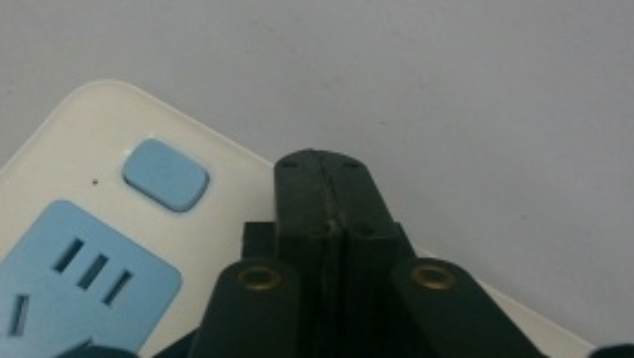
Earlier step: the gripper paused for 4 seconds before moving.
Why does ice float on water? Ice floats because it is less dense than liquid water.
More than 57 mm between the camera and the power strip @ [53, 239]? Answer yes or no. Yes
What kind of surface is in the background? A plain, light grey surface
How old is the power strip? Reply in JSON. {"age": null, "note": "can't tell from the photo"}
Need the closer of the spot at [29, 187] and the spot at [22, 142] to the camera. spot at [29, 187]
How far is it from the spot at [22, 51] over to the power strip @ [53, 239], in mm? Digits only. 79
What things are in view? A power strip and a black gripper
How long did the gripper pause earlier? 4 seconds
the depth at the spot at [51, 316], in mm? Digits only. 97
